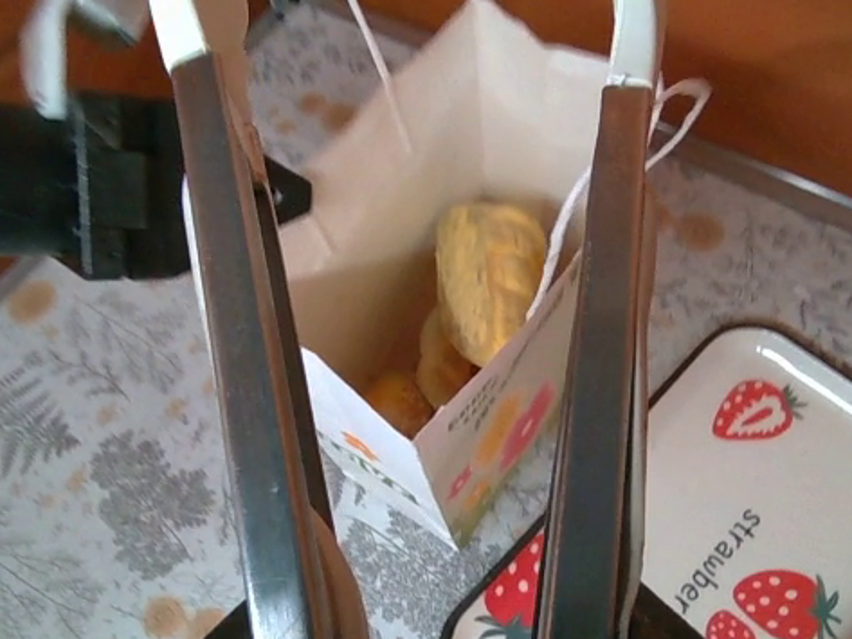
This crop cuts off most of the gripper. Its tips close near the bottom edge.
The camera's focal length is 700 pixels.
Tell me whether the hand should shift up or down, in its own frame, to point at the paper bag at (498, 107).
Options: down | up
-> up
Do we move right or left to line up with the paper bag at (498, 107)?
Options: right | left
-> right
